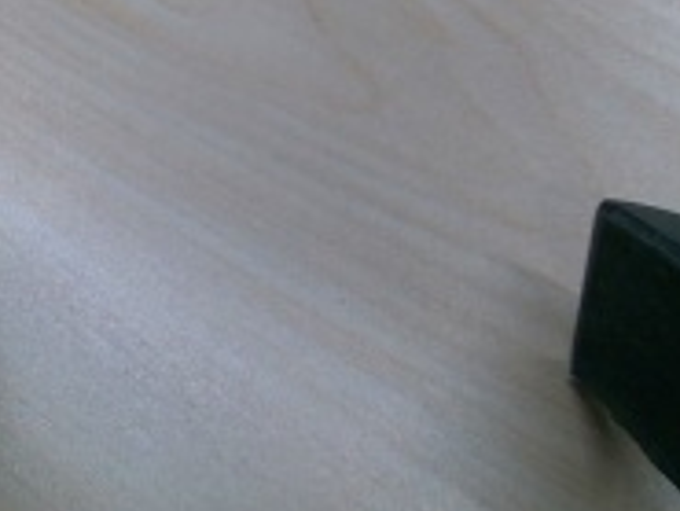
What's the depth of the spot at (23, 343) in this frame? roughly 3.9 inches
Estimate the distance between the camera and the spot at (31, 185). roughly 4.2 inches
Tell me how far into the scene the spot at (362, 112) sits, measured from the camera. roughly 4.8 inches
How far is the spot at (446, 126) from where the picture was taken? roughly 4.8 inches
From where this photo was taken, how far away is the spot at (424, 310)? roughly 4.3 inches
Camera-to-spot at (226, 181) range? roughly 4.4 inches
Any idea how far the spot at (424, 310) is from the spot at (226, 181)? roughly 1.3 inches
